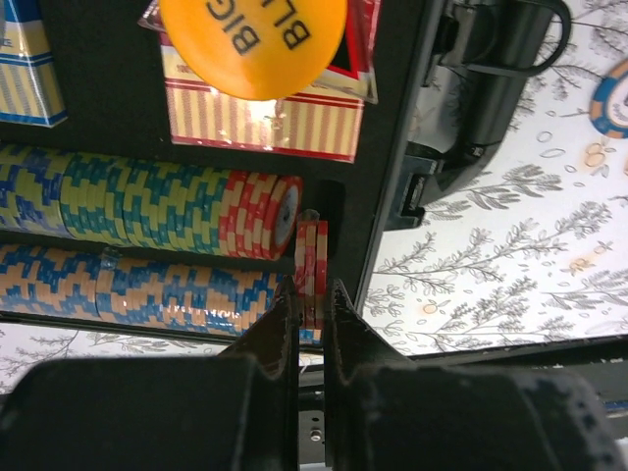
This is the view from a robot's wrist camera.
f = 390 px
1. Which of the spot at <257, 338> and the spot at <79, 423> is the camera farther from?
The spot at <257, 338> is more distant.
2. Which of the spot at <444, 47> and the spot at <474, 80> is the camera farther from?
The spot at <474, 80> is more distant.
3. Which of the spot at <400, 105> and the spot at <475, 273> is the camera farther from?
The spot at <475, 273> is more distant.
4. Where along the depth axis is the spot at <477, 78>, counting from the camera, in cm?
Looks like 16.1 centimeters.
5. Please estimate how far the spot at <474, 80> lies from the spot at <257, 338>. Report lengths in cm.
14.3 centimeters
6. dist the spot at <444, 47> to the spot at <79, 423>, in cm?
Around 13.5 centimeters.
